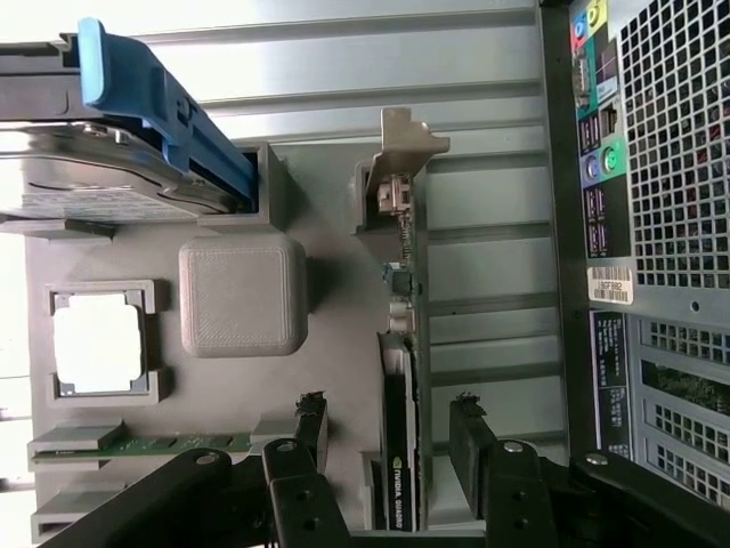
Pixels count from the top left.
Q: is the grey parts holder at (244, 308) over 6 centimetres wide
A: No
